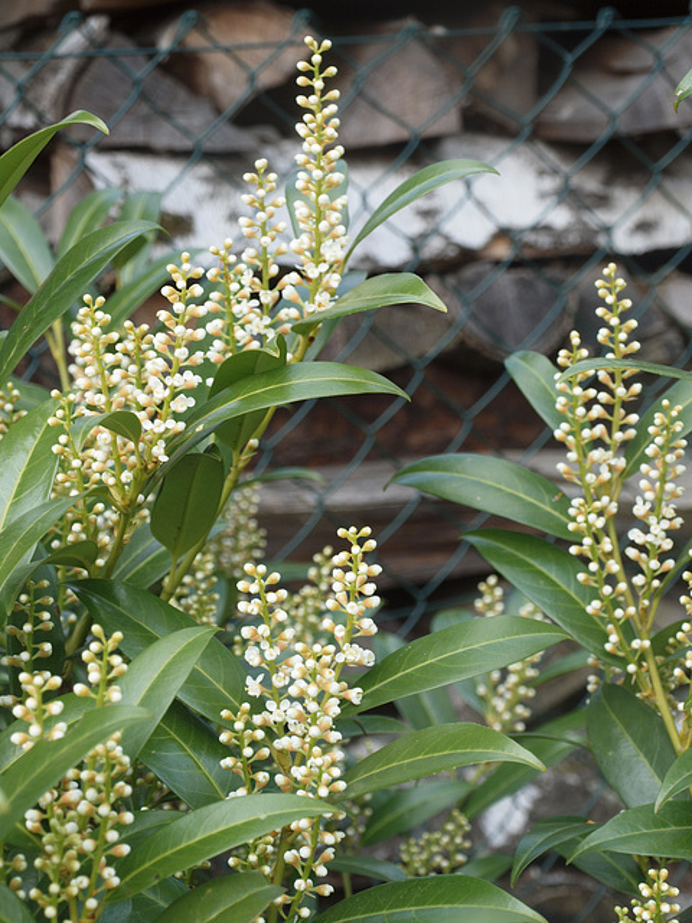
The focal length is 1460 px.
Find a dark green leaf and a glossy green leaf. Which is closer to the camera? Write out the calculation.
Dark green leaf: pixel (209, 837), depth ≈ 58.0 cm
Glossy green leaf: pixel (278, 394), depth ≈ 65.9 cm
Depths: 58.0 < 65.9
Closer to the camera: dark green leaf
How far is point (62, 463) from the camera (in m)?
0.699
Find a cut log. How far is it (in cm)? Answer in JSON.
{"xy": [150, 106], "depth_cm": 132.8}
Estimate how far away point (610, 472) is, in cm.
78.3
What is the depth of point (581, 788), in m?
1.451
